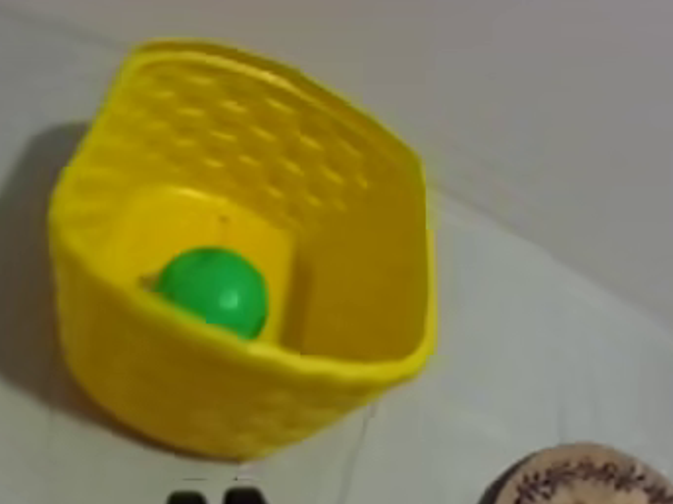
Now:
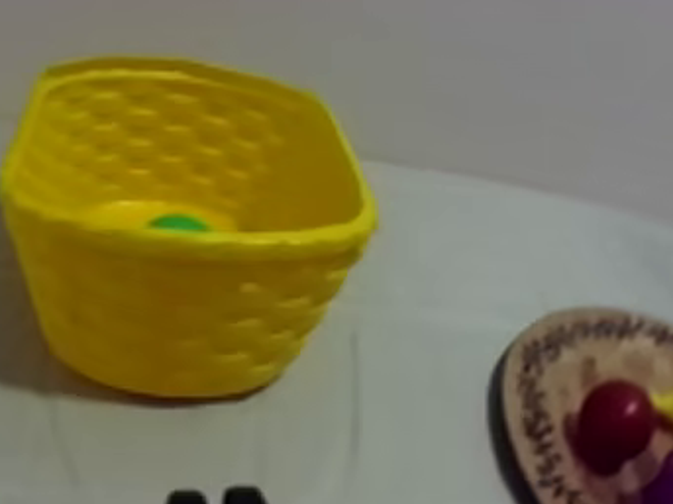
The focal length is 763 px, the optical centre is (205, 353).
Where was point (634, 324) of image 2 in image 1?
[636, 475]
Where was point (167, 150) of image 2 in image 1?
[248, 152]
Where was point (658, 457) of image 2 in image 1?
out of view
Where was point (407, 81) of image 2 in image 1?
[513, 140]
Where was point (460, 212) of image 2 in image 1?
[515, 290]
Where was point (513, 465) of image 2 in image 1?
out of view
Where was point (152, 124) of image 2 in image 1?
[240, 123]
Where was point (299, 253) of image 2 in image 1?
[342, 385]
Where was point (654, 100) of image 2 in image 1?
out of view
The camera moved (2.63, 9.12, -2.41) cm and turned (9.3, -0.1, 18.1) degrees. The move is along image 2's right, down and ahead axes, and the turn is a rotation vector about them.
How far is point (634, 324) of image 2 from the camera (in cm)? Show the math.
In image 1: (636, 475)
Lens distortion: too large to triangulate
Depth ~ 53.7 cm
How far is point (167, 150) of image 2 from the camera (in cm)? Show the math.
In image 1: (248, 152)
Lens distortion: small
Corrected for the turn = (248, 152) rotated by (-9.3, 0.1, -18.1) degrees = (204, 275)
Parallax in y = 275 - 150 = 125 px
Pixels from centre = 275 - 353 = -78 px
Depth = (focal length * move down - pixels from centre * move ahead) / parallax = (763 * 9.12 - (-78) * (-2.41)) / 125 = (6958.56 - 187.98) / 125 = 6770.58 / 125 = 54.2 cm
